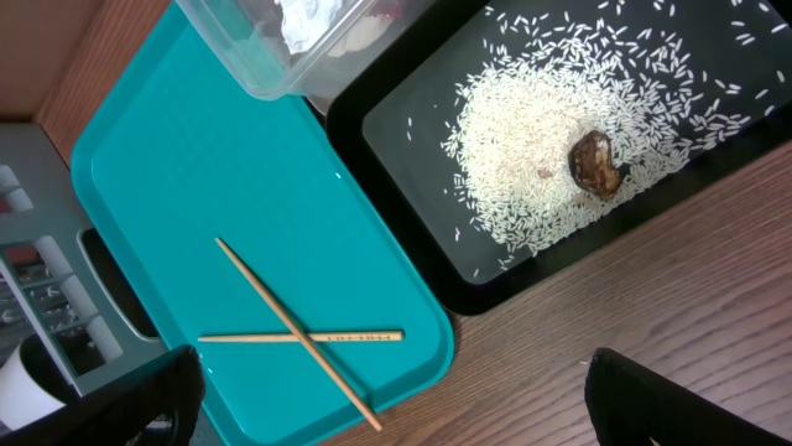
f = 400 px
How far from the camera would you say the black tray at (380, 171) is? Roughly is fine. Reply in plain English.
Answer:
The camera is 328 mm from the black tray.
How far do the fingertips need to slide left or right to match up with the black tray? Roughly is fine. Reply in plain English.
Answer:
Probably 11 mm to the left.
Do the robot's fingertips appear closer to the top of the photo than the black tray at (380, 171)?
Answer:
No.
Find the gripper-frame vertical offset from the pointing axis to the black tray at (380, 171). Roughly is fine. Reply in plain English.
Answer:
It's 28 mm down.
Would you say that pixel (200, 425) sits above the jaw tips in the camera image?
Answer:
No.
